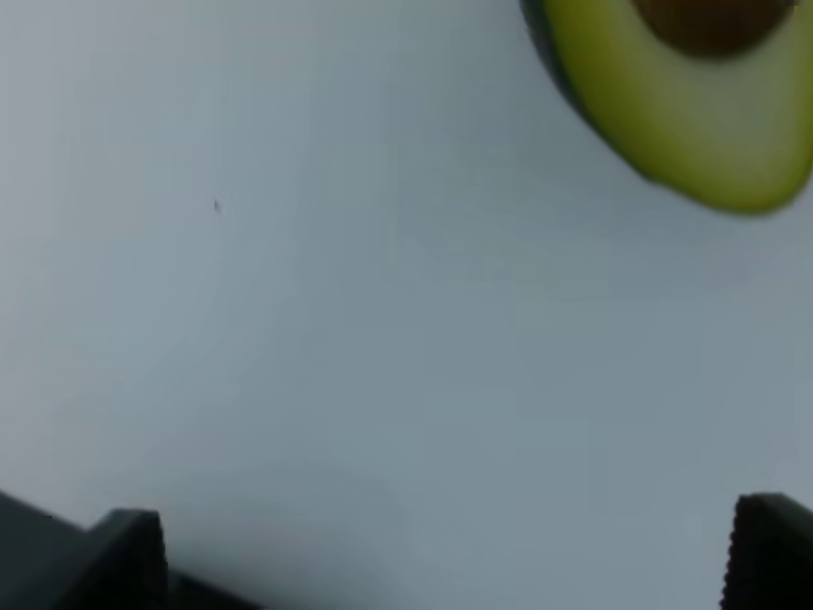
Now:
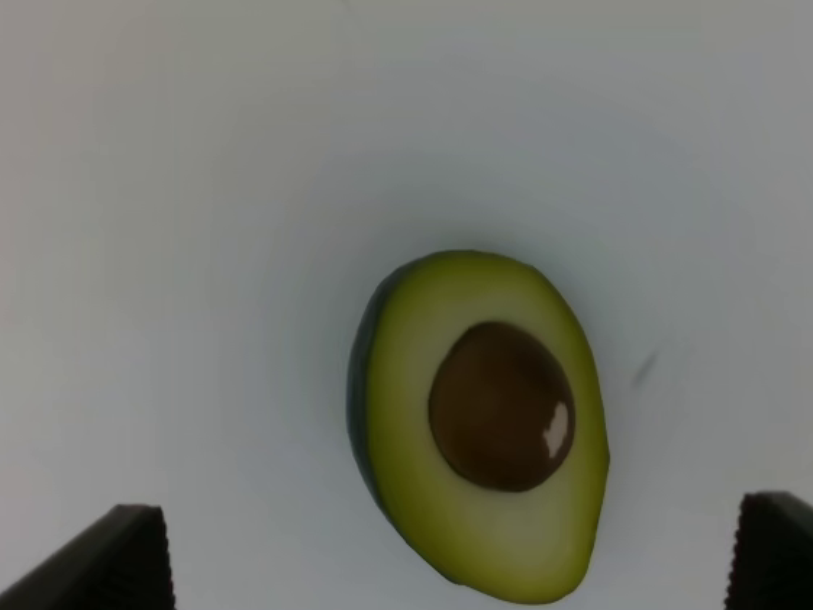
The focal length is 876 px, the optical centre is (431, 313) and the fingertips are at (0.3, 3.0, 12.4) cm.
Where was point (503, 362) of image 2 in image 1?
out of view
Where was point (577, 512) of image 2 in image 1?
[805, 94]
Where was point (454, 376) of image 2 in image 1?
out of view
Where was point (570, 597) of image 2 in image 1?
[787, 213]
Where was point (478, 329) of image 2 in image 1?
out of view
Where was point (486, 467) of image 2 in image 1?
[693, 16]
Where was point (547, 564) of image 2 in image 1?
[761, 161]
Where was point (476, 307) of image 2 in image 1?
out of view
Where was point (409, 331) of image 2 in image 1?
out of view
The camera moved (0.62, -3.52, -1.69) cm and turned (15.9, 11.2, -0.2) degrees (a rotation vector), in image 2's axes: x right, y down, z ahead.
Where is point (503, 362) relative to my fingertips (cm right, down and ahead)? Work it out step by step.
Same point in image 1: out of view, so can't triangulate
Depth ≈ 19.8 cm
Right of the camera = (x − centre x) × depth / focal length = (503 − 431) × 19.8 / 876 = 1.6 cm
Down from the camera = (y − centre y) × depth / focal length = (362 − 313) × 19.8 / 876 = 1.1 cm
From the fingertips = (right, down, depth) − fingertips = (1.6, 1.1, 19.8) − (0.3, 3.0, 12.4) = (1.3, -1.9, 7.4) cm
Between the fingers? no
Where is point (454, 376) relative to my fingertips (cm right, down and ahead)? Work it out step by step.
Same point in image 1: out of view, so can't triangulate
Depth ≈ 19.5 cm
Right of the camera = (x − centre x) × depth / focal length = (454 − 431) × 19.5 / 876 = 0.5 cm
Down from the camera = (y − centre y) × depth / focal length = (376 − 313) × 19.5 / 876 = 1.4 cm
From the fingertips = (right, down, depth) − fingertips = (0.5, 1.4, 19.5) − (0.3, 3.0, 12.4) = (0.2, -1.6, 7.1) cm
Between the fingers? no
